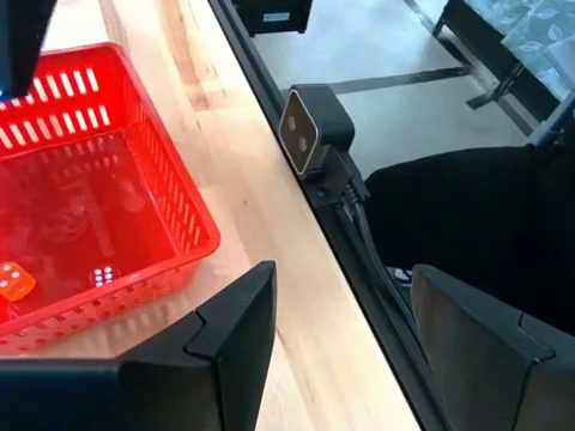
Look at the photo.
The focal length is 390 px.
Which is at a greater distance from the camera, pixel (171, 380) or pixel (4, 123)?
pixel (4, 123)
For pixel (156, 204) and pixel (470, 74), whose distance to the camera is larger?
pixel (470, 74)
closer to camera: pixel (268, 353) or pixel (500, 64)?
pixel (268, 353)
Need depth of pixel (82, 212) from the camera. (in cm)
23.4 cm
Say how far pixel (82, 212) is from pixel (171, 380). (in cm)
21.7 cm
